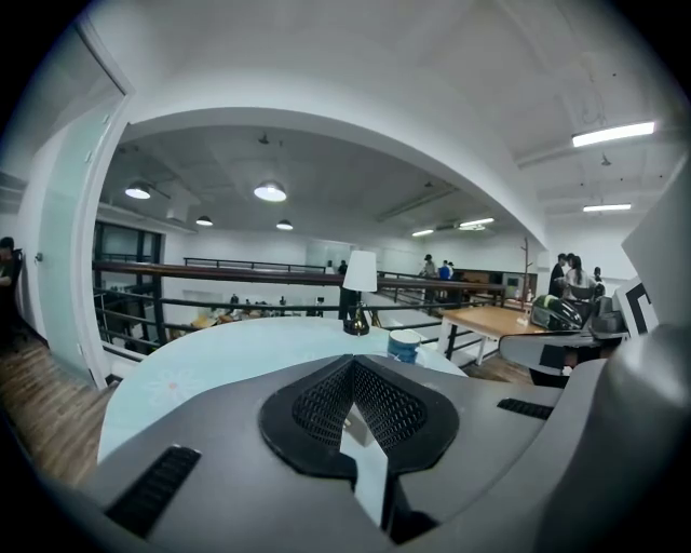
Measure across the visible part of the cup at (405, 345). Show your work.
Real size ~ 6.3 cm
Opposite edges: (388, 342), (417, 347)
Size in the image = sqrt((417 - 388)**2 + (347 - 342)**2) = 29 px
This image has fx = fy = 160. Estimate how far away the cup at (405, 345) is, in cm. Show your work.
Depth = focal length * real size / size in the image = 160 * 6.3 / 29 = 34.8 cm
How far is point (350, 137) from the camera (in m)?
1.103
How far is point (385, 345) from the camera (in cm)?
62.6
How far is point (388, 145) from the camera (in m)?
1.155
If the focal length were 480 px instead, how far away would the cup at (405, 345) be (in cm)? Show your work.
Depth = focal length * real size / size in the image = 480 * 6.3 / 29 = 104.3 cm
